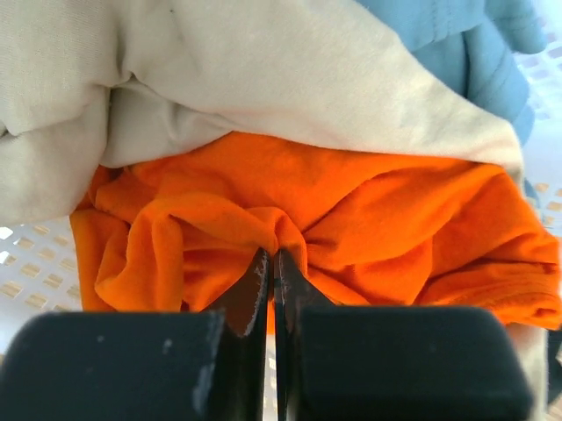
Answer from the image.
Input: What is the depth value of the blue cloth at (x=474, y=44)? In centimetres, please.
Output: 14.8 cm
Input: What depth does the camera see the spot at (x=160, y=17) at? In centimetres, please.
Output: 12.6 cm
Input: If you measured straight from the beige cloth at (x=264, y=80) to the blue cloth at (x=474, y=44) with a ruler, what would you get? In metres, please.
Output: 0.095 m
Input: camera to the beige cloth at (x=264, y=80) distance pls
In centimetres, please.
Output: 12.7 cm
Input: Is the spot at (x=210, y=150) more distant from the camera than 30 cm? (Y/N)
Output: N
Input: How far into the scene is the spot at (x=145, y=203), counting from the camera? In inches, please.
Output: 6.7 in
